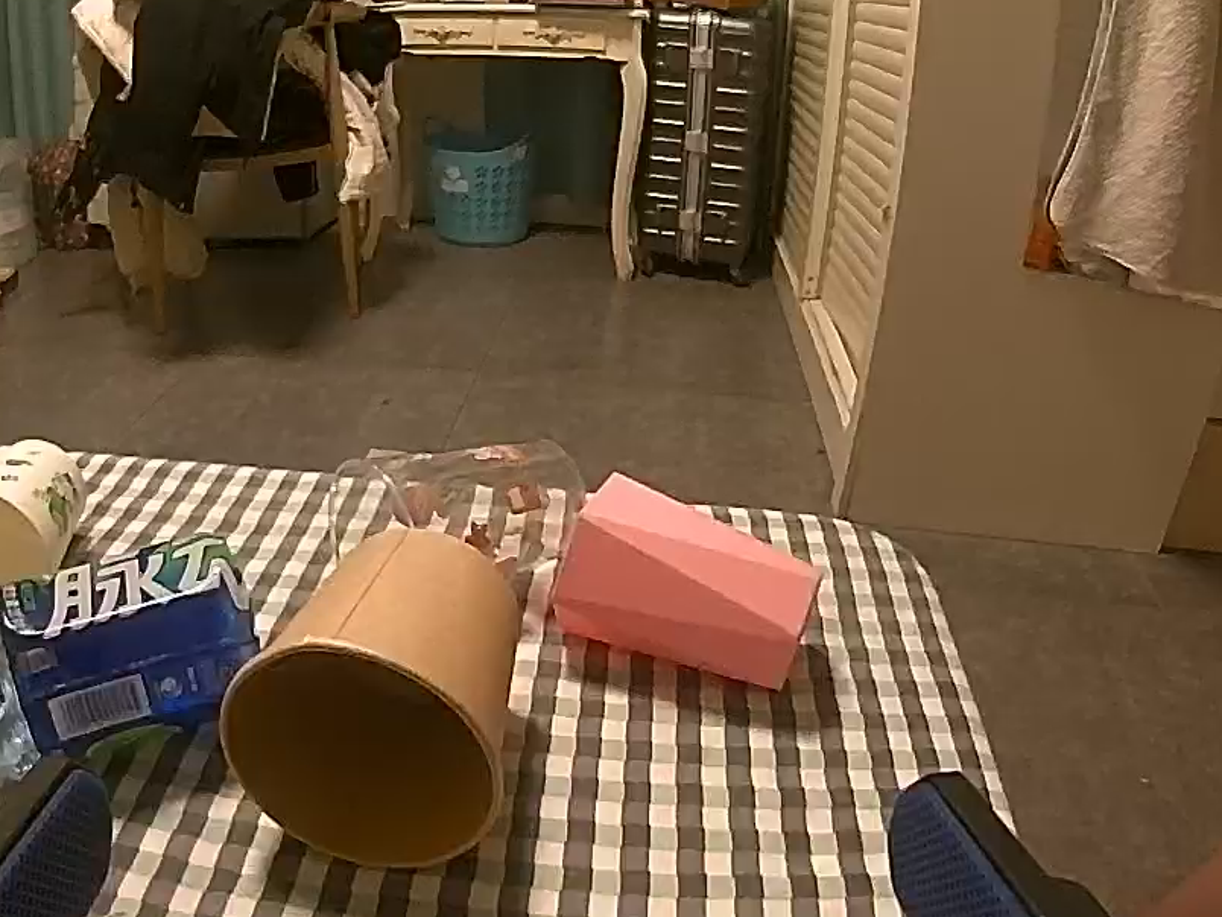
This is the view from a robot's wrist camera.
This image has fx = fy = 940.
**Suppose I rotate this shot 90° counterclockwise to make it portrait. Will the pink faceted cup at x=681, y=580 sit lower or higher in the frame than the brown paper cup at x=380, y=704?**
higher

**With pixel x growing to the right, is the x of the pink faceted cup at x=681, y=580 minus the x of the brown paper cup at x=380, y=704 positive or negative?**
positive

